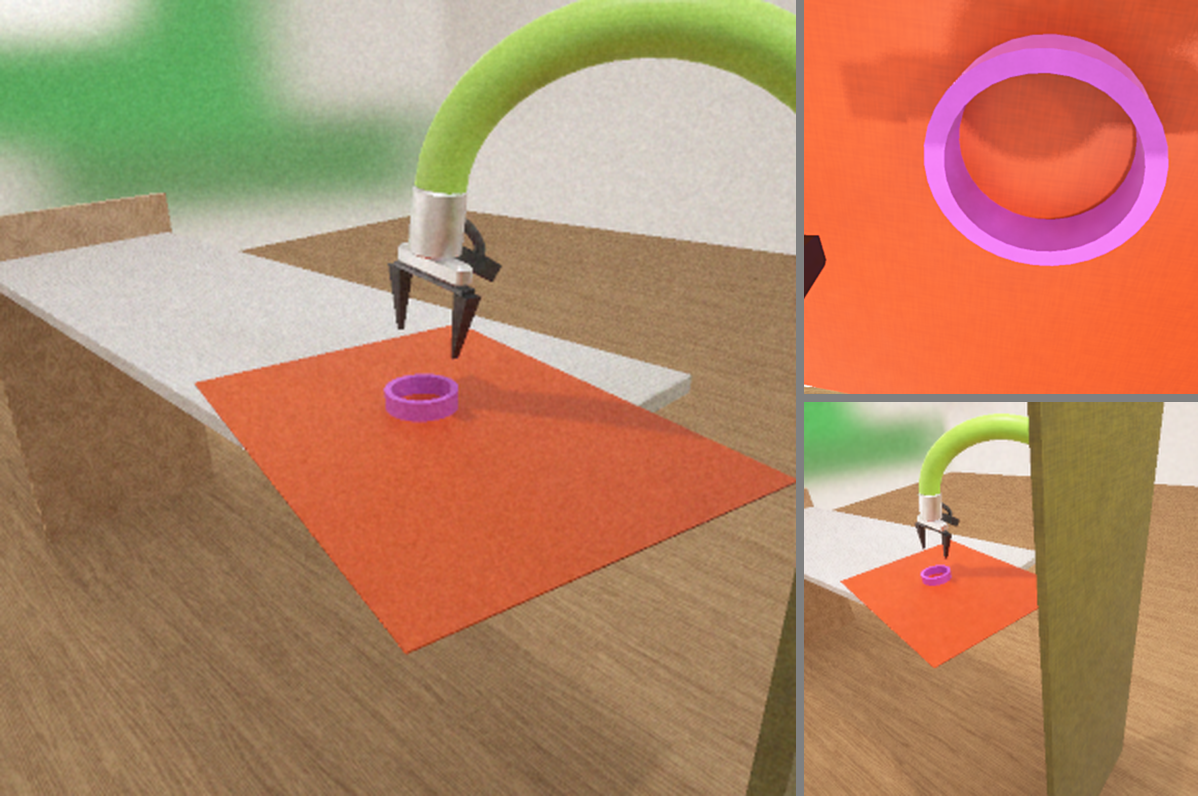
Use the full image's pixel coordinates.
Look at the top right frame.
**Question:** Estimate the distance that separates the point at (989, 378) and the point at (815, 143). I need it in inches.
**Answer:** about 7.3 inches

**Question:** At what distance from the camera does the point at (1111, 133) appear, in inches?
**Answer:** about 6.4 inches

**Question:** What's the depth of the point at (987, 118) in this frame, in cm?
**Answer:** about 16.8 centimeters

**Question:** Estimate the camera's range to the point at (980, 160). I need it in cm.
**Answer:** about 17.9 centimeters

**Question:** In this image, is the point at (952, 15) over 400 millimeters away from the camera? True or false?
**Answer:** false

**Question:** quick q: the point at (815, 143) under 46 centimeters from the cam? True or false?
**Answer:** true

